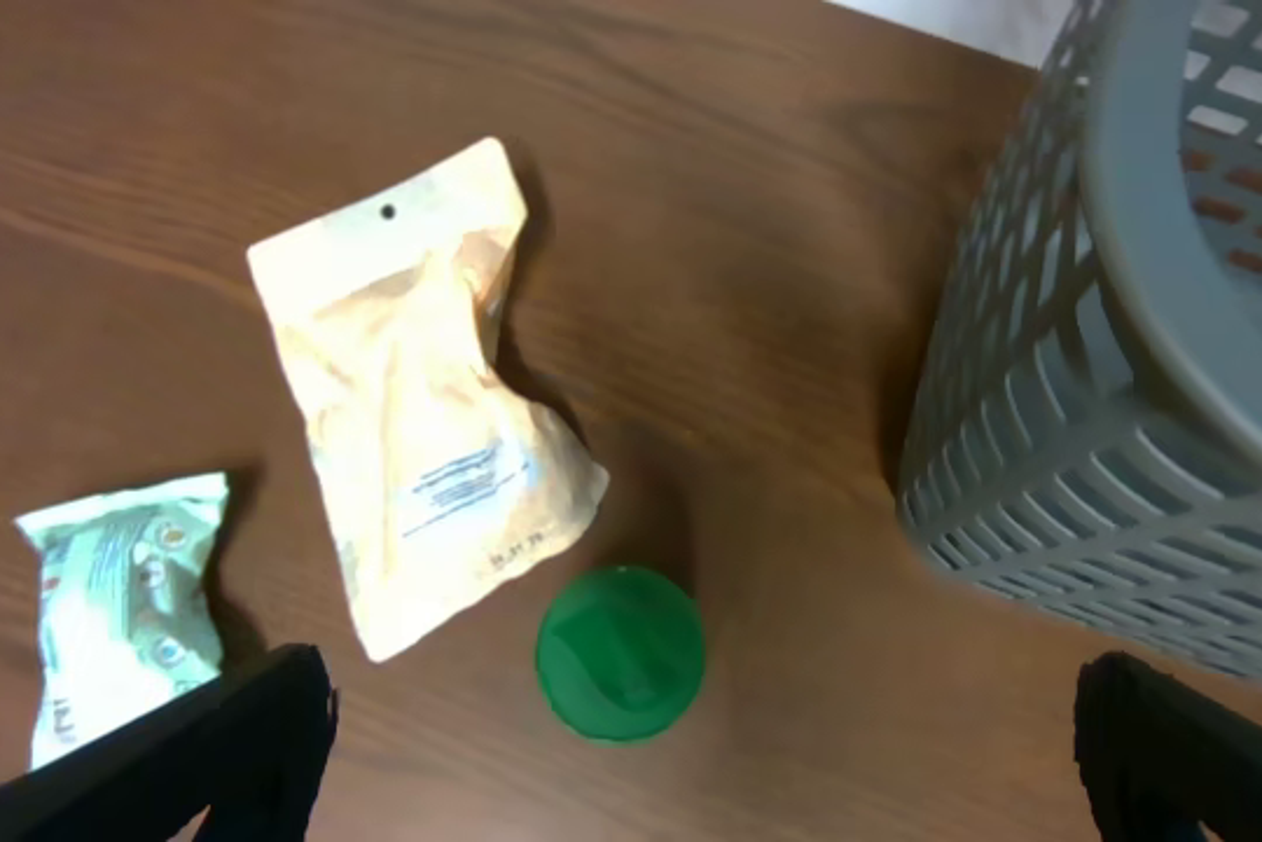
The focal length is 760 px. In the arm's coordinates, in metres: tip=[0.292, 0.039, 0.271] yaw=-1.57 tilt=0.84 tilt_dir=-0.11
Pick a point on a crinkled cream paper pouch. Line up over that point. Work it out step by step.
Crinkled cream paper pouch: pixel (424, 398)
Spot straight below the gripper: (634, 713)
Gap right in the image ≈ -0.104 m
Gap up in the image ≈ 0.138 m
Image right, in the arm's axes = (cos(yaw), sin(yaw)) = (cos(-1.57), sin(-1.57)) = (0.001, -1.000)
Image up, in the arm's axes = (-sin(yaw), cos(yaw)) = (1.000, 0.001)
Move = gap right · image right + gap up · image up = -0.104 · (0.001, -1.000) + 0.138 · (1.000, 0.001) = (0.138, 0.104) m
Target = tip + move = (0.292, 0.039) + (0.138, 0.104) = (0.430, 0.143) m
Length of the move = √(0.138² + 0.104²) = 0.173 m
Lined up before moving (within 0.02 m)? 0.173 ≥ 0.02, so no
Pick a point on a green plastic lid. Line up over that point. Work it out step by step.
Green plastic lid: pixel (620, 656)
Spot straight below the gripper: (634, 713)
Gap right in the image ≈ -0.006 m
Gap up in the image ≈ 0.020 m
Image right, in the arm's axes = (cos(yaw), sin(yaw)) = (cos(-1.57), sin(-1.57)) = (0.001, -1.000)
Image up, in the arm's axes = (-sin(yaw), cos(yaw)) = (1.000, 0.001)
Move = gap right · image right + gap up · image up = -0.006 · (0.001, -1.000) + 0.020 · (1.000, 0.001) = (0.020, 0.006) m
Target = tip + move = (0.292, 0.039) + (0.020, 0.006) = (0.312, 0.045) m
Length of the move = √(0.020² + 0.006²) = 0.021 m
Lined up before moving (within 0.02 m)? 0.021 ≥ 0.02, so no
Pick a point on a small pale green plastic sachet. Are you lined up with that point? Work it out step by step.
Small pale green plastic sachet: pixel (125, 613)
Spot straight below the gripper: (634, 713)
Gap right in the image ≈ -0.204 m
Gap up in the image ≈ 0.033 m
Image right, in the arm's axes = (cos(yaw), sin(yaw)) = (cos(-1.57), sin(-1.57)) = (0.001, -1.000)
Image up, in the arm's axes = (-sin(yaw), cos(yaw)) = (1.000, 0.001)
Move = gap right · image right + gap up · image up = -0.204 · (0.001, -1.000) + 0.033 · (1.000, 0.001) = (0.033, 0.204) m
Target = tip + move = (0.292, 0.039) + (0.033, 0.204) = (0.325, 0.243) m
Length of the move = √(0.033² + 0.204²) = 0.207 m
Lined up (within 0.02 m)? 0.207 ≥ 0.02, so no
